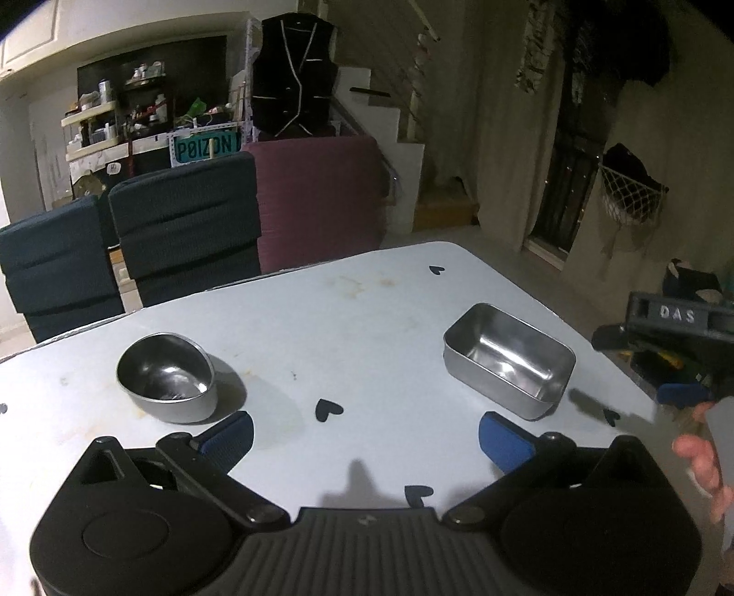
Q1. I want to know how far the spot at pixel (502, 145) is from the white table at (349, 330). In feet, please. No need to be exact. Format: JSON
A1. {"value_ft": 8}

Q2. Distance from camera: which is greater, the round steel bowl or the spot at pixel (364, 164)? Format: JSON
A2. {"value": "spot at pixel (364, 164)"}

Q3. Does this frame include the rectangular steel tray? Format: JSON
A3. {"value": true}

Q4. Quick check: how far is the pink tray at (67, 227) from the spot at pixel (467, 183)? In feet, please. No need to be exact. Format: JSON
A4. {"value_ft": null}

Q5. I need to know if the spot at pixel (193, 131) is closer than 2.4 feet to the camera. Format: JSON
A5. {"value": false}

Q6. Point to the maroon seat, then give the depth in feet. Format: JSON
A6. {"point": [317, 202], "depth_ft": 5}

